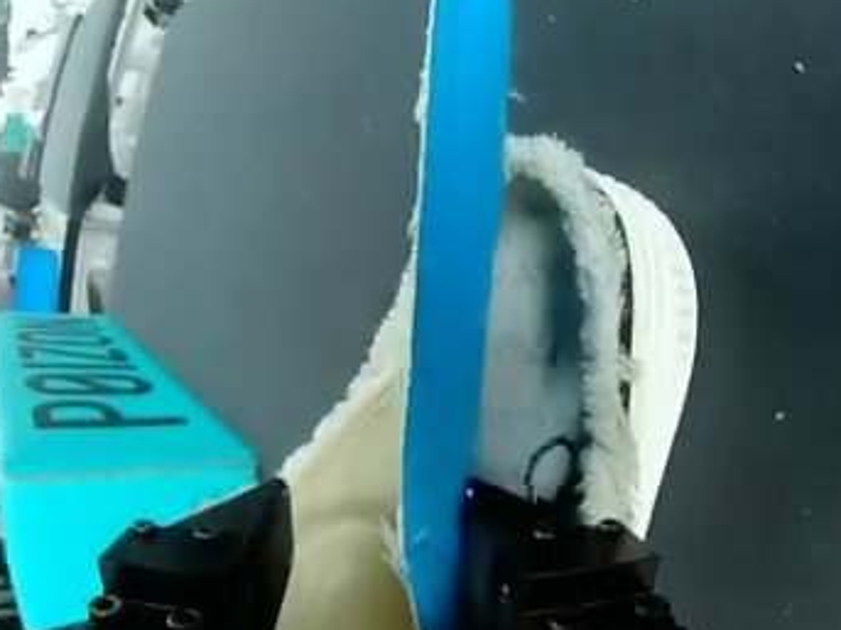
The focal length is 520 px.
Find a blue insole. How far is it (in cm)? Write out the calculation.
Pixel: (454, 315)
Edges: (412, 309), (488, 313)
Size in the image = √((488 - 412)² + (313 - 309)²) = 76 px
Actual size ≈ 1.3 cm
Distance from the camera = focal length · actual size / size in the image = 520 · 1.3 / 76 = 8.9 cm
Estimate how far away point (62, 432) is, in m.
0.26
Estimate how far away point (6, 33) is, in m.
0.98
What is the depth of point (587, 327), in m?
0.10
